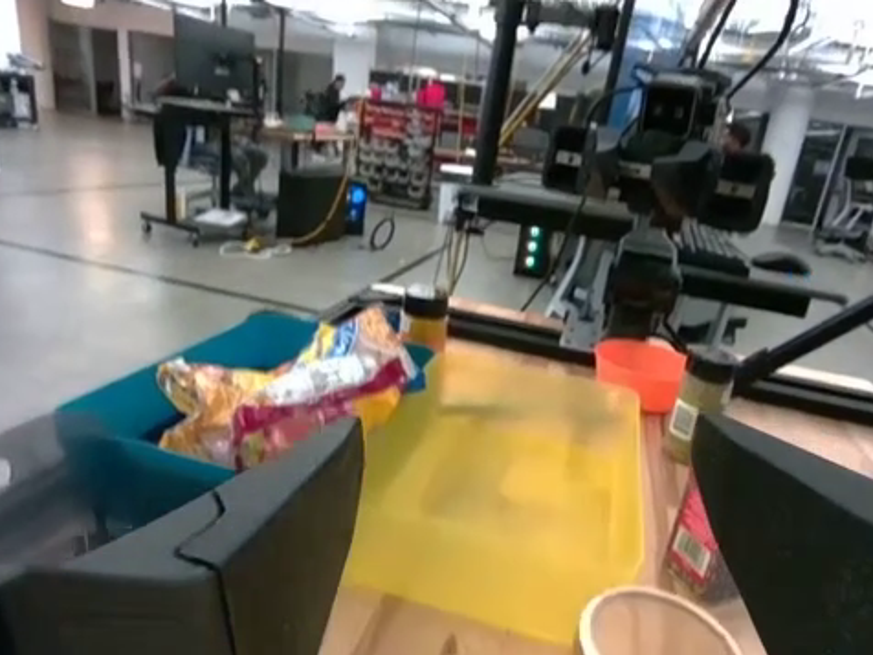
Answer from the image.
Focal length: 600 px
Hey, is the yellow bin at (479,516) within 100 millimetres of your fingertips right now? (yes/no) No
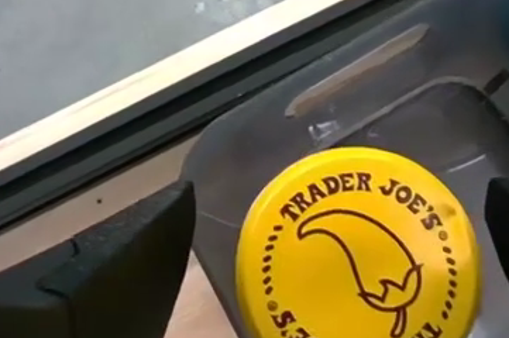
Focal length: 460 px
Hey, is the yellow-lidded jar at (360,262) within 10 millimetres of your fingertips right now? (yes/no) No
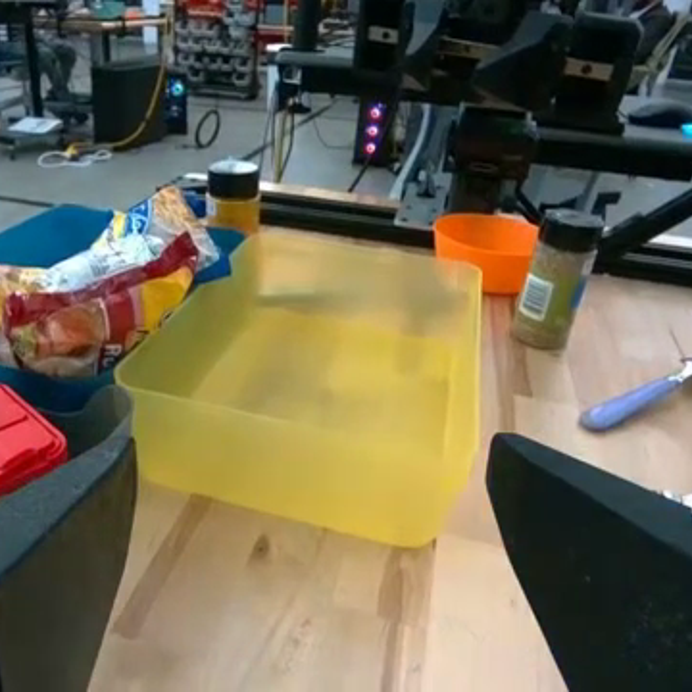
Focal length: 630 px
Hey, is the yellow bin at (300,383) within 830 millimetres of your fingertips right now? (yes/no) Yes
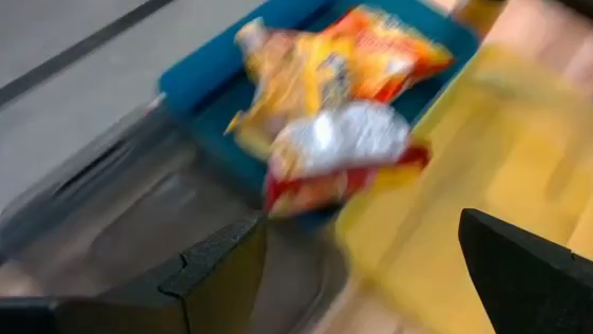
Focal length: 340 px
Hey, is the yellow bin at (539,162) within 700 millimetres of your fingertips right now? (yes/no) Yes
